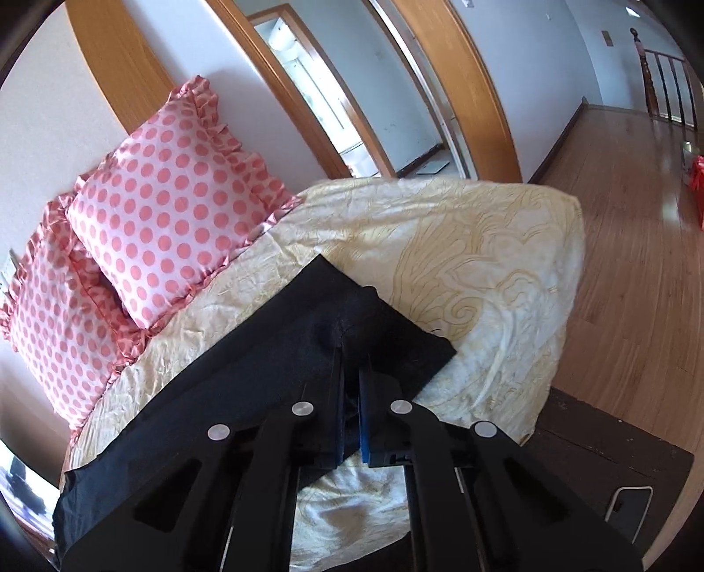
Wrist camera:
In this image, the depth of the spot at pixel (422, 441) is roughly 0.063 m.
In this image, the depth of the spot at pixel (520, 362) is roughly 0.158 m.
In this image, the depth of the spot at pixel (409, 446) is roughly 0.065 m.
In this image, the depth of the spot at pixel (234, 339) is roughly 0.230 m.
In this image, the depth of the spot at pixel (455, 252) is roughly 0.186 m.
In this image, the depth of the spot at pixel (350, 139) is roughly 2.472 m.
